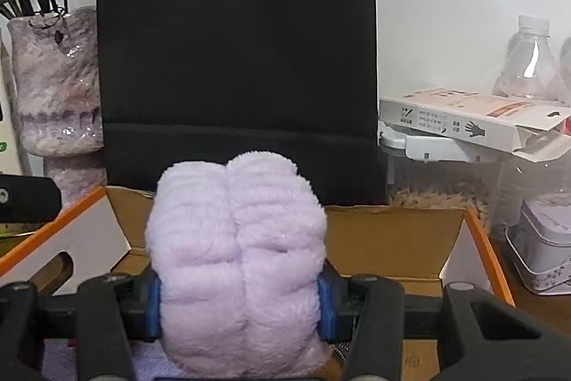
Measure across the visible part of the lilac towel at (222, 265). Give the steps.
Physical size ≈ 4.5 cm
Opposite edges: (154, 267), (323, 263)
Size in the image = sqrt((323 - 154)^2 + (267 - 263)^2) = 169 px
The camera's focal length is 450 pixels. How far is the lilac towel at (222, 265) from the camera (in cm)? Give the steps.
Distance = focal length * physical size / size in the image = 450 * 4.5 / 169 = 12.0 cm
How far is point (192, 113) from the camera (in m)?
0.380
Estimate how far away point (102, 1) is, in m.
0.377
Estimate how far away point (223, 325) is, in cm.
10.0
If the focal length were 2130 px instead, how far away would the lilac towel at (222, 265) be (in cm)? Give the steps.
Distance = focal length * physical size / size in the image = 2130 * 4.5 / 169 = 56.7 cm
